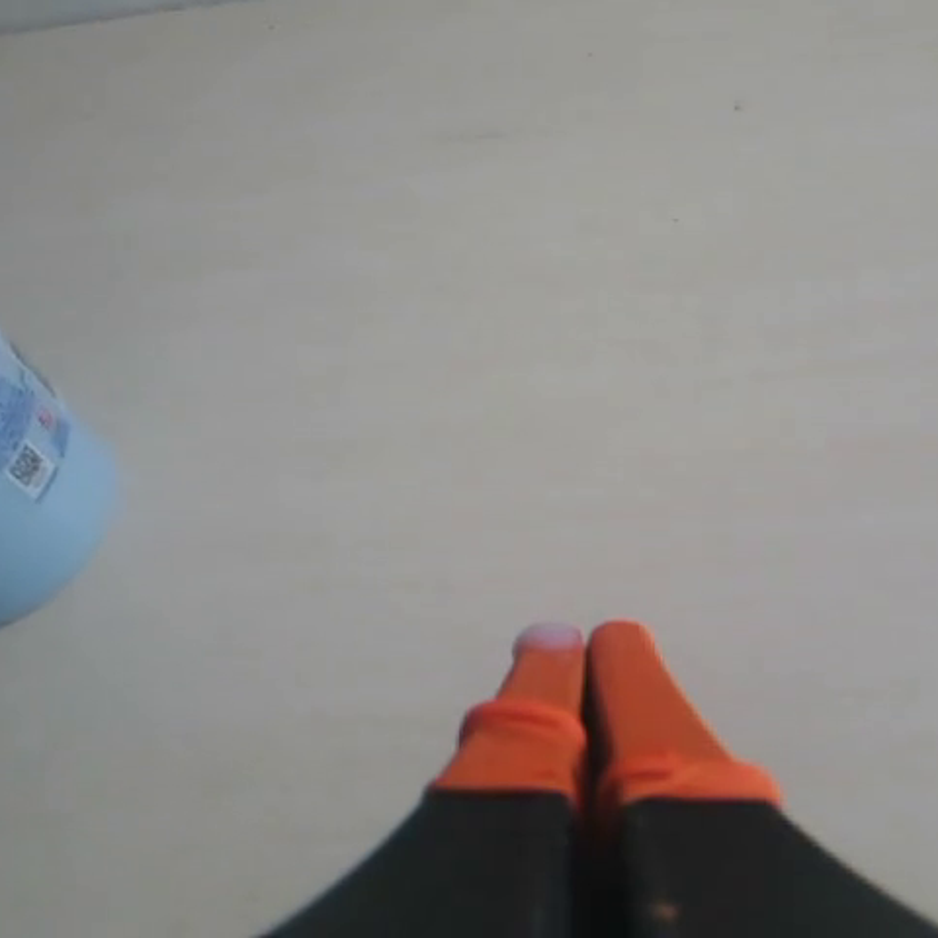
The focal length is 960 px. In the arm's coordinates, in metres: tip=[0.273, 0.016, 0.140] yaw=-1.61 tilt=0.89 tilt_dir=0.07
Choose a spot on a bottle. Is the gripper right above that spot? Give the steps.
Bottle: pixel (32, 473)
Going straight down, the gripper lands at: (640, 864)
Gap right in the image ≈ -0.181 m
Gap up in the image ≈ 0.107 m
Image right, in the arm's axes = (cos(yaw), sin(yaw)) = (cos(-1.61), sin(-1.61)) = (-0.039, -0.999)
Image up, in the arm's axes = (-sin(yaw), cos(yaw)) = (0.999, -0.039)
Move = gap right × image right + gap up × image up = -0.181 × (-0.039, -0.999) + 0.107 × (0.999, -0.039) = (0.114, 0.177) m
Target = tip + move = (0.273, 0.016) + (0.114, 0.177) = (0.387, 0.193) m
Length of the move = √(0.114² + 0.177²) = 0.211 m
Lined up (within 0.02 m)? 0.211 ≥ 0.02, so no
